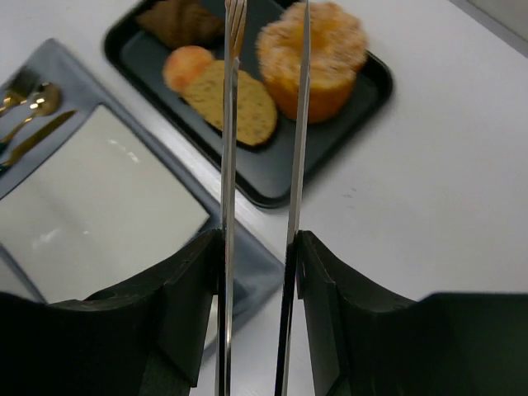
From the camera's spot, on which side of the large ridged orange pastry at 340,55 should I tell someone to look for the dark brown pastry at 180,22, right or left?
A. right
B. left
B. left
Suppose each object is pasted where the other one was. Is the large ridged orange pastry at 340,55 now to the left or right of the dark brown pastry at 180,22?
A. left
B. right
A. left
